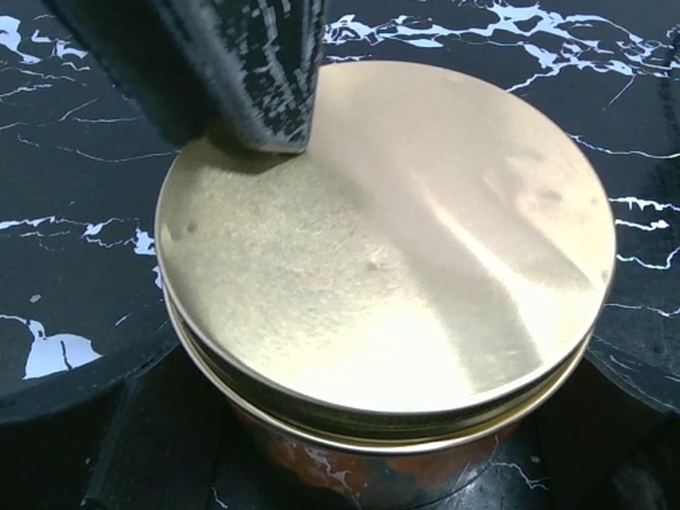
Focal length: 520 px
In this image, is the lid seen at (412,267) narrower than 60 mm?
no
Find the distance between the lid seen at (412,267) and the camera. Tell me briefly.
Around 87 mm.
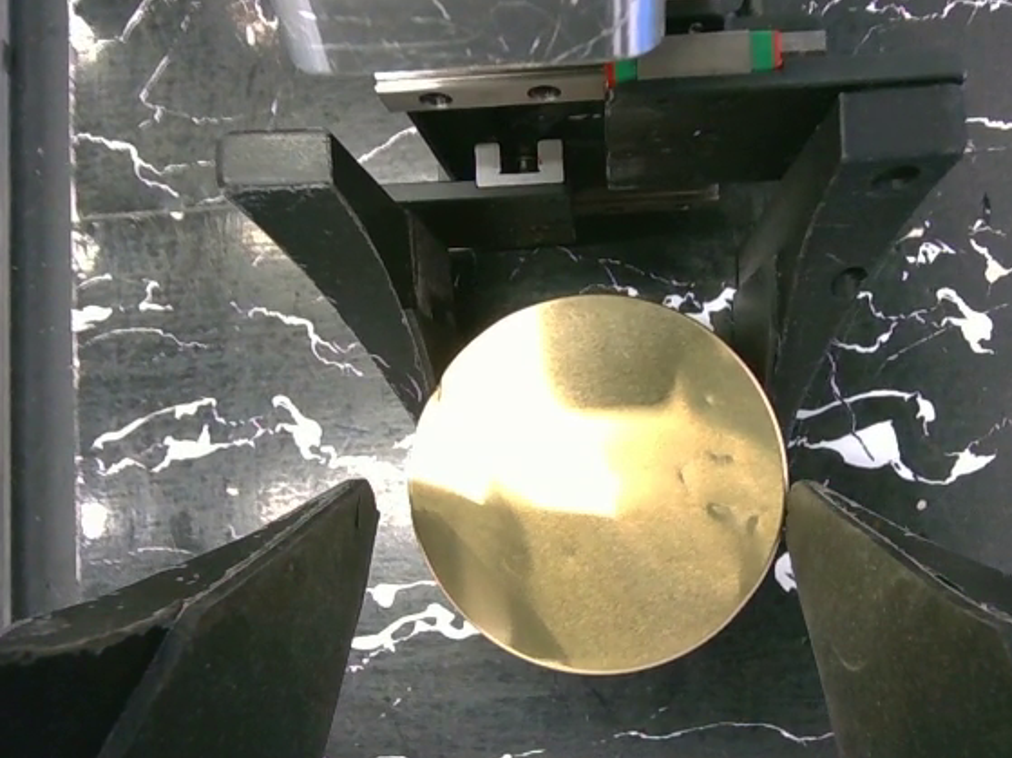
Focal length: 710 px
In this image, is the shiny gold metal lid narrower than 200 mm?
yes
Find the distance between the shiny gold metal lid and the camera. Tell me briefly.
Around 151 mm.
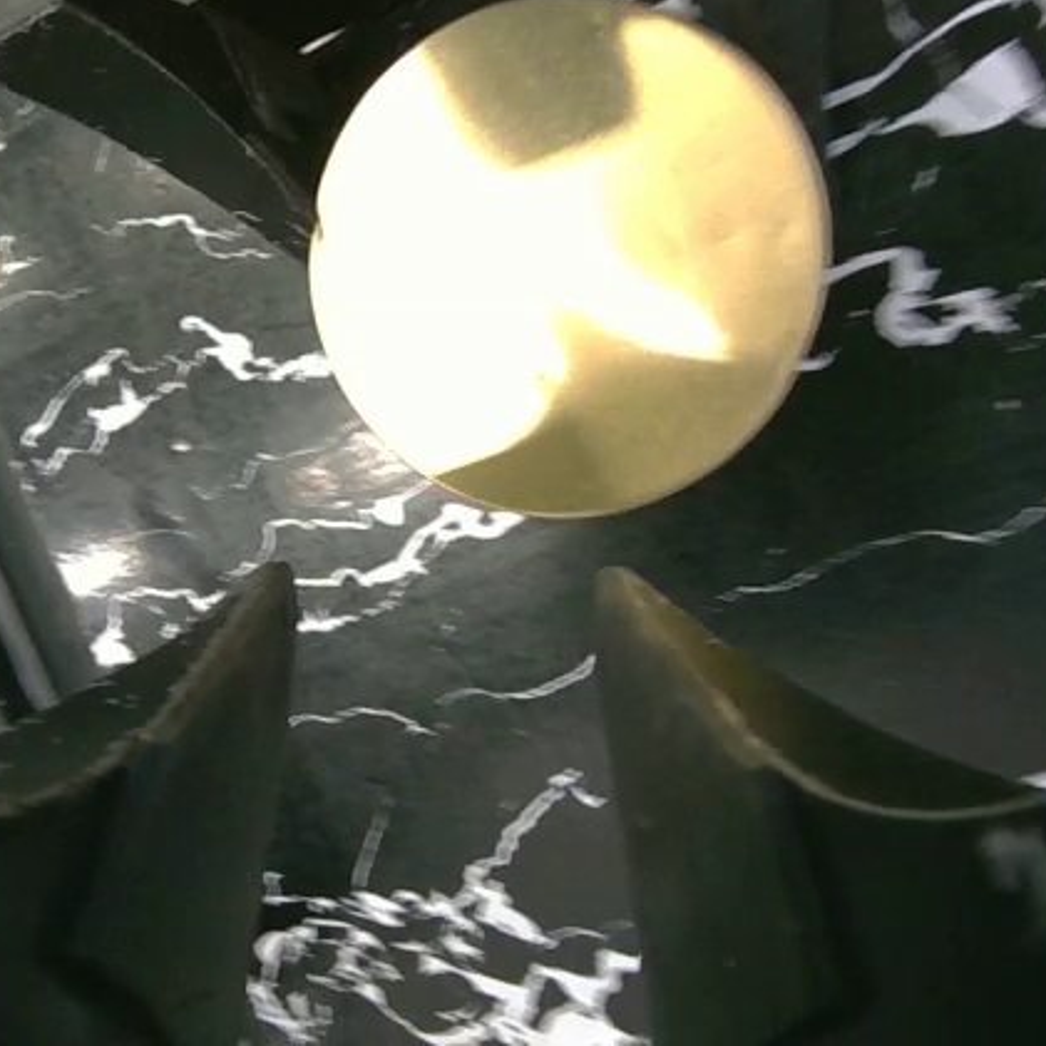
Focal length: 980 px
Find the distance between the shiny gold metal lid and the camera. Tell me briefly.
Around 149 mm.
